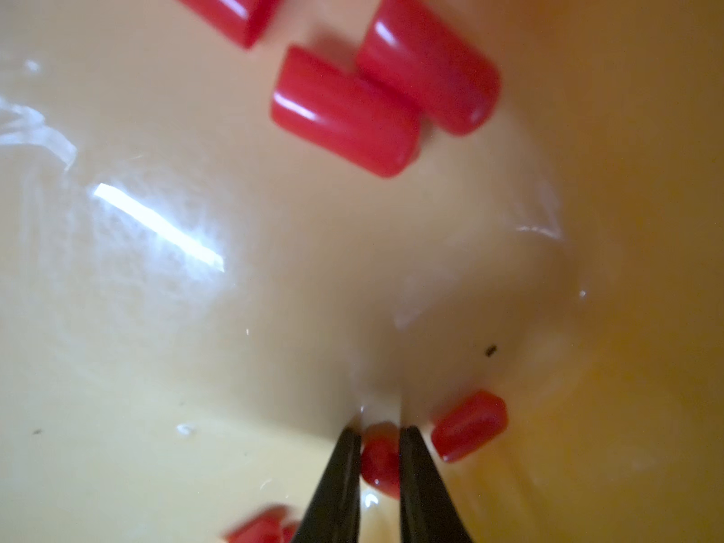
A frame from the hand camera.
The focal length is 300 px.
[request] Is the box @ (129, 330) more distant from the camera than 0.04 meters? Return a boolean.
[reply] true
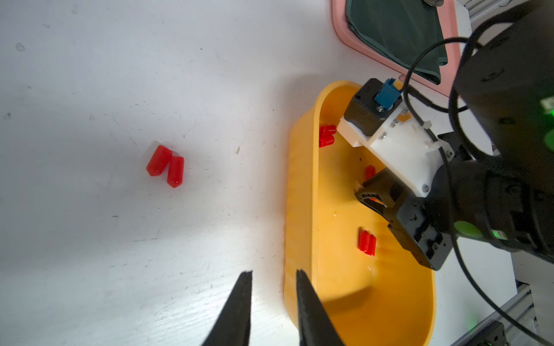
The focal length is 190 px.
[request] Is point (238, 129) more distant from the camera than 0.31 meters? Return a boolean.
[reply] false
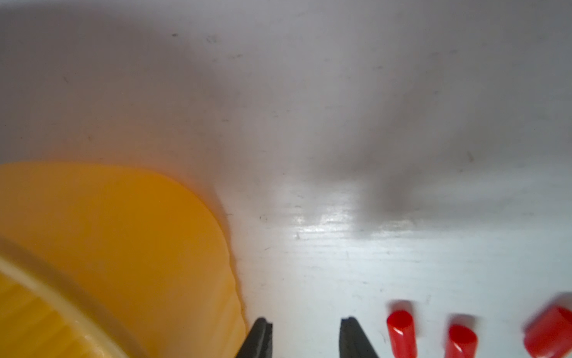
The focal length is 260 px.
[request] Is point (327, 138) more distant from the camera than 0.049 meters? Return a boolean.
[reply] true
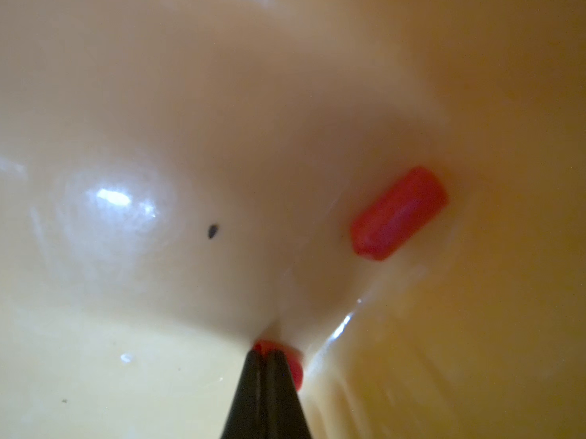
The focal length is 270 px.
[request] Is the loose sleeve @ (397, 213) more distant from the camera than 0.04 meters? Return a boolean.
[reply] true
